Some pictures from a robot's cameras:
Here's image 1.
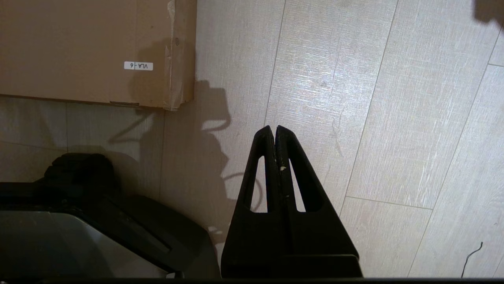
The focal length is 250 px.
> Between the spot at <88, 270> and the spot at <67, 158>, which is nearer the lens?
The spot at <88, 270> is in front.
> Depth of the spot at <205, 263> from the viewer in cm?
It's 47.5 centimetres away.
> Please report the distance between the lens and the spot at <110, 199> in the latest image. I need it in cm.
It's about 37.0 centimetres away.
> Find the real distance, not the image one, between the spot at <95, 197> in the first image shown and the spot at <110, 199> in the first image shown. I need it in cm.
Close to 2.3 centimetres.
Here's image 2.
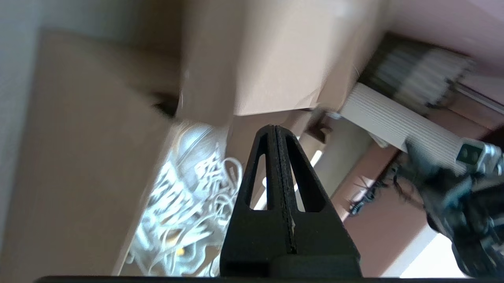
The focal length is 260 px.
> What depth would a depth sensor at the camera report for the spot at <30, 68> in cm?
Approximately 18.0 centimetres.
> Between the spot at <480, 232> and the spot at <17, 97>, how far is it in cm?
Close to 50.1 centimetres.
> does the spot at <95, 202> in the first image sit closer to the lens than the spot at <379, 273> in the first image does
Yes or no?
Yes.
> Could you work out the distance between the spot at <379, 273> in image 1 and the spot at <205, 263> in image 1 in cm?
Somewhere around 44.3 centimetres.
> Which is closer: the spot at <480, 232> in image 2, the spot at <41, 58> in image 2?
The spot at <41, 58> in image 2 is the nearer one.
